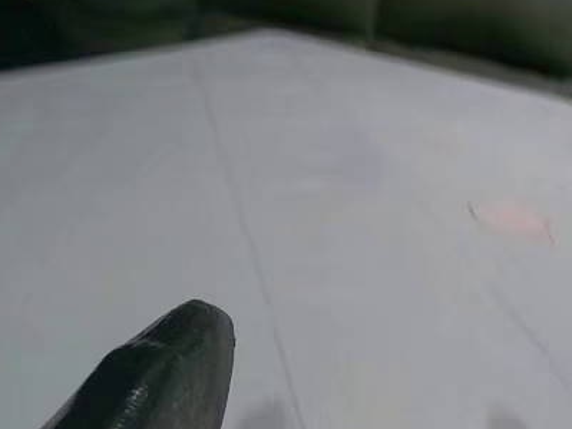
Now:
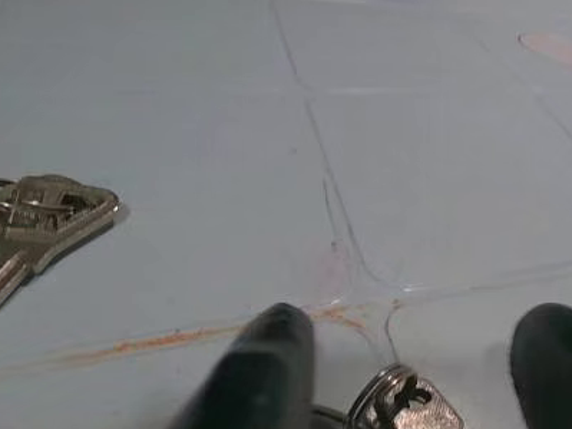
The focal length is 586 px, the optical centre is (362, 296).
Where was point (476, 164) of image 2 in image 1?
[429, 383]
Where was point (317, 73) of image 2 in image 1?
[277, 289]
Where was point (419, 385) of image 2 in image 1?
out of view
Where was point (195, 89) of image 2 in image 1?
hidden
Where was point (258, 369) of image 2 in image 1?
on the gripper
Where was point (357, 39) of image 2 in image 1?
[315, 239]
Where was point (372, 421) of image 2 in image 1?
out of view
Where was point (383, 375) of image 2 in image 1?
out of view
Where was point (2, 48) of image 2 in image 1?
out of view
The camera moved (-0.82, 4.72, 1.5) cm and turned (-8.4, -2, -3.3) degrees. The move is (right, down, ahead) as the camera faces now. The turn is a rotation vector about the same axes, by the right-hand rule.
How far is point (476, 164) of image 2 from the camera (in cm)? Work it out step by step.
Same point in image 1: (429, 383)
Lens distortion: small
With the camera's turn undone = (429, 383) rotated by (8.4, 2, 3.3) degrees = (446, 301)
Disparity in y = 301 - 164 = 137 px
Pixels from centre = 301 - 296 = 5 px
Depth = (focal length * move down - pixels from centre * move ahead) / disparity = (586 * 4.72 - 5 * 1.5) / 137 = (2765.92 - 7.5) / 137 = 2758.42 / 137 = 20.1 cm
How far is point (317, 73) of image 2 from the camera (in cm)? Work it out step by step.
Same point in image 1: (277, 289)
Lens distortion: small
With the camera's turn undone = (277, 289) rotated by (8.4, 2, 3.3) degrees = (300, 198)
Disparity in y = 198 - 73 = 125 px
Pixels from centre = 198 - 296 = -98 px
Depth = (focal length * move down - pixels from centre * move ahead) / disparity = (586 * 4.72 - (-98) * 1.5) / 125 = (2765.92 - (-147)) / 125 = 2912.92 / 125 = 23.3 cm
